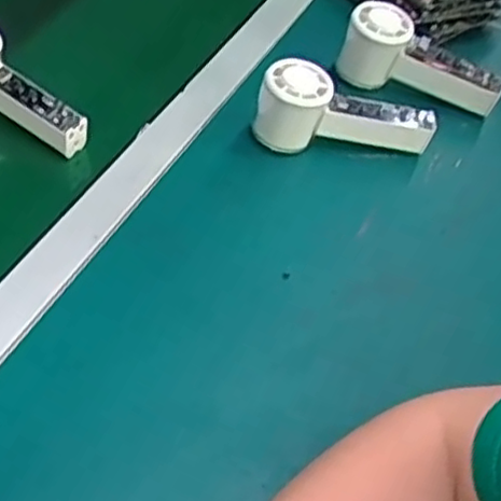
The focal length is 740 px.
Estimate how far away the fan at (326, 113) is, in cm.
64.2
